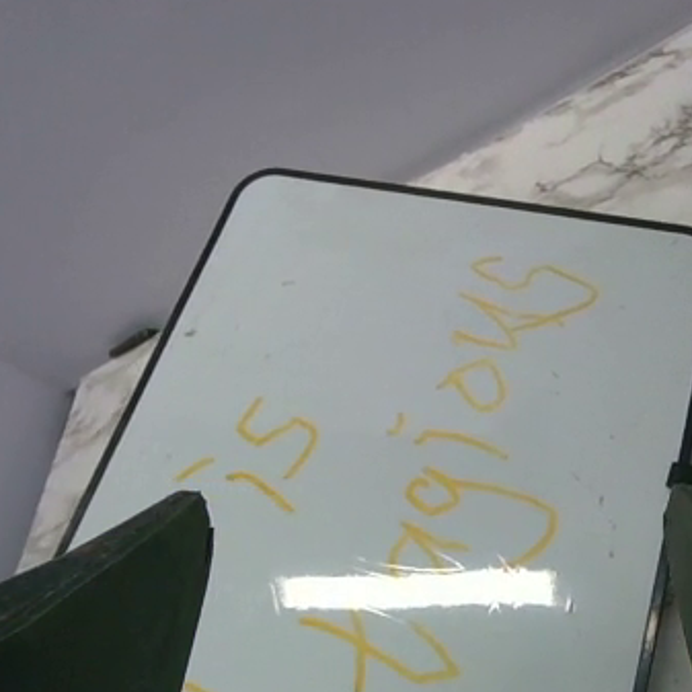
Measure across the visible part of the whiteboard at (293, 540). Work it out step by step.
Physical span ≈ 29.5 cm
Endpoints: (80, 510), (658, 592)
Span in pixels = √((658 - 80)² + (592 - 510)²) = 584 px
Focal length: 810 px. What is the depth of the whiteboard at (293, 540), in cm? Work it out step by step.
Distance = focal length × physical span / span in pixels = 810 × 29.5 / 584 = 40.9 cm
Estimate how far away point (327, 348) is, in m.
0.444
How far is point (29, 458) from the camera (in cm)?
94.5
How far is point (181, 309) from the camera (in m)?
0.469
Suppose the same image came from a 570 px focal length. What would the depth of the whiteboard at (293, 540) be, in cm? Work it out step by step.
Distance = focal length × physical span / span in pixels = 570 × 29.5 / 584 = 28.8 cm
